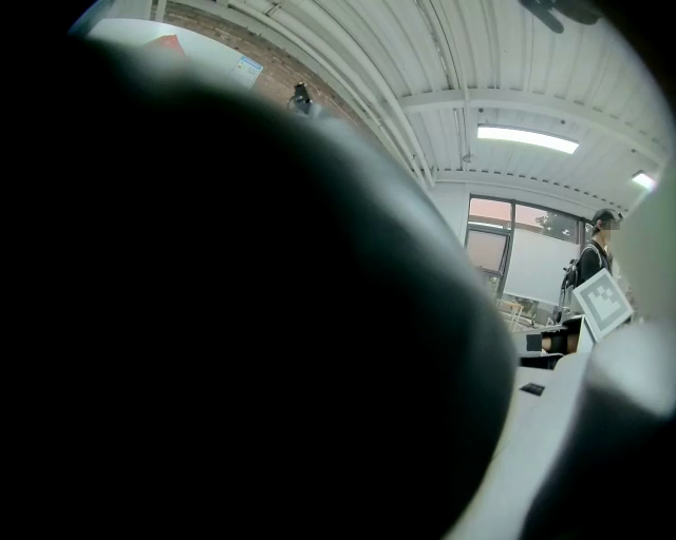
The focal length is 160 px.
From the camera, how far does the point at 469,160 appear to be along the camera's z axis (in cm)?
146.6

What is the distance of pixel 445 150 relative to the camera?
1.93 metres

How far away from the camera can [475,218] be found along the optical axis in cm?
246.6

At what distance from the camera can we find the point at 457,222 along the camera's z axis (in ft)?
8.04

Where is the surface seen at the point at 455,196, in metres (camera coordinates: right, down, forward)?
(2.169, -1.425, 2.442)

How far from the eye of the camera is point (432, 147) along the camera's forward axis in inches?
77.23

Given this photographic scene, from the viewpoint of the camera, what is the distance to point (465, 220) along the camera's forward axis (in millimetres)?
2381

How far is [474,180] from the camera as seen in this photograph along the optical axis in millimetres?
2140

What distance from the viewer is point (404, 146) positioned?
5.757ft

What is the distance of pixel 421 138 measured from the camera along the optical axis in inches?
72.81
